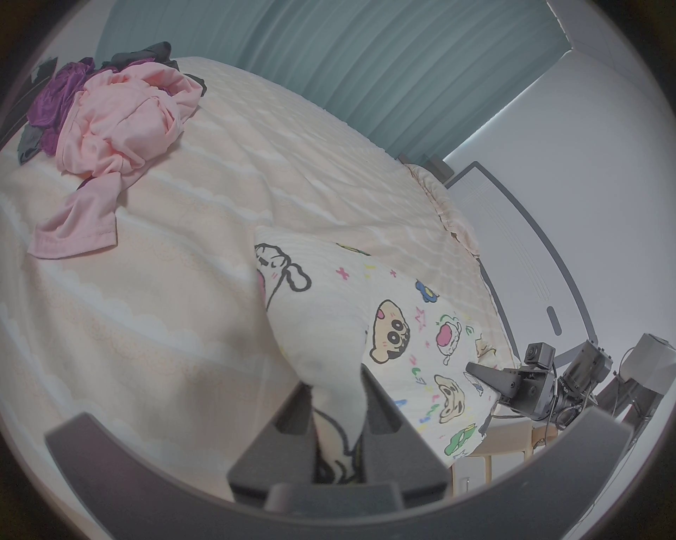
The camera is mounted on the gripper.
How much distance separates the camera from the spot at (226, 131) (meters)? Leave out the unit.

0.237

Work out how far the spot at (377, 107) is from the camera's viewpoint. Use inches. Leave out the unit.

41.1

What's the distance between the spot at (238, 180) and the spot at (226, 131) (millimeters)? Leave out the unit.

145

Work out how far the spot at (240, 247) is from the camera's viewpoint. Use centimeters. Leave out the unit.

16.1

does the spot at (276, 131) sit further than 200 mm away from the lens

Yes.

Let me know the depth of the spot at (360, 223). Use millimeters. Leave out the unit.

316

